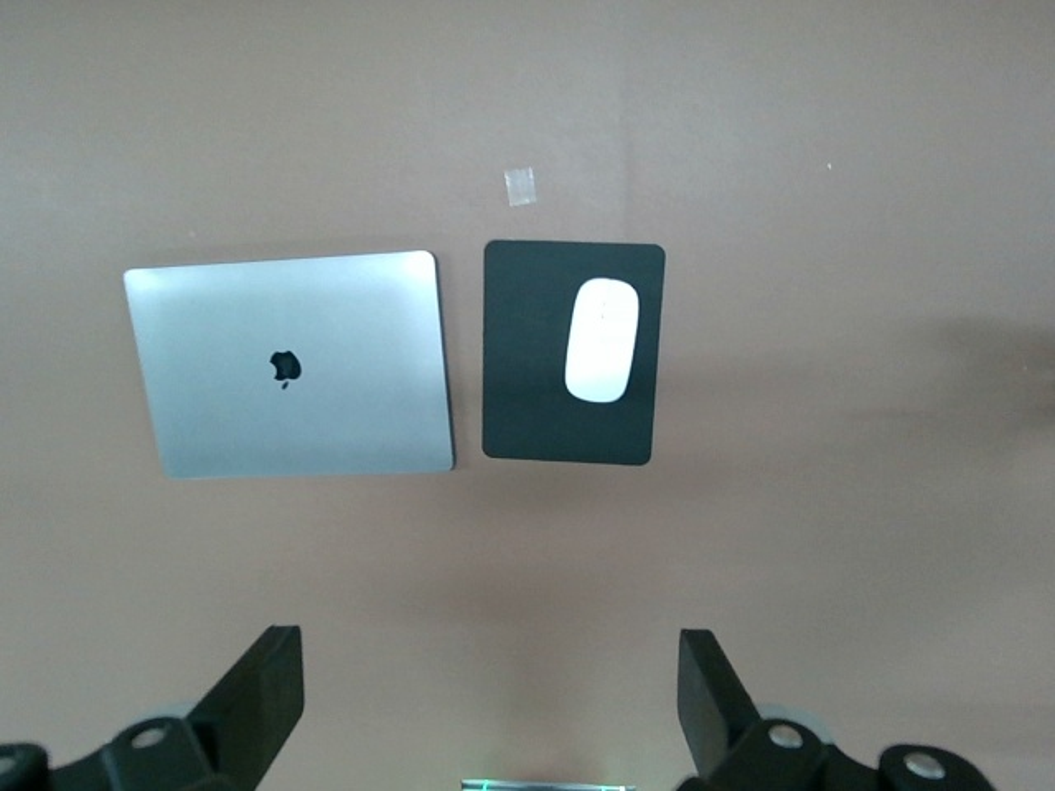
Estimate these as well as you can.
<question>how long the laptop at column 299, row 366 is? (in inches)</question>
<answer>12.1 inches</answer>
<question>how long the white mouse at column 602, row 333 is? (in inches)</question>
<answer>4.5 inches</answer>
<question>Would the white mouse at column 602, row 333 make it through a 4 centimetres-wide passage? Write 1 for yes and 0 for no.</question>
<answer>0</answer>
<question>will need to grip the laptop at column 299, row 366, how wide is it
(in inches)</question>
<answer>8.3 inches</answer>
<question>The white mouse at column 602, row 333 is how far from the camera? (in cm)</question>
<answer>59.5 centimetres</answer>
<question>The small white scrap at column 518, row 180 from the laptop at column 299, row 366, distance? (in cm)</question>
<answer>27.3 centimetres</answer>
